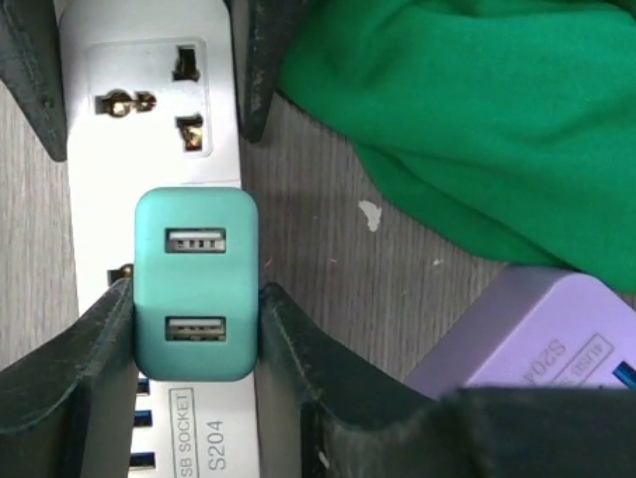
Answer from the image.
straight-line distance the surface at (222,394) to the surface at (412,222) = 8.5 cm
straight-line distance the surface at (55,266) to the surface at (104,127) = 5.9 cm
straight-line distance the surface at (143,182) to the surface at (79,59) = 3.9 cm
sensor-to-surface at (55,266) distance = 19.3 cm
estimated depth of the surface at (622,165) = 17.4 cm
